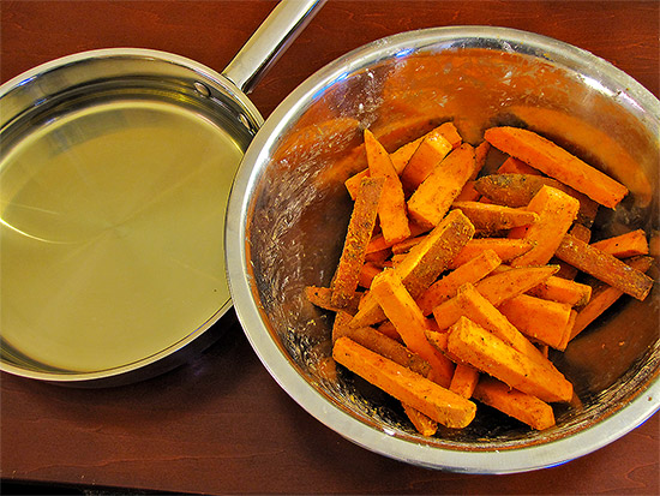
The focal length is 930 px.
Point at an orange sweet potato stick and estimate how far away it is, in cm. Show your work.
Pixel: (557, 163)
Opposite edges: (490, 129), (623, 197)
Size in pixels = √((623 − 490)² + (197 − 129)²) = 149 px
True size ≈ 9.0 cm
Distance from the camera = focal length × true size / size in pixels = 930 × 9.0 / 149 = 56.2 cm
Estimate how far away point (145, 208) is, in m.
0.64
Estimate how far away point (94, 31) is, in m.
0.69
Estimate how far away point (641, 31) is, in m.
0.65
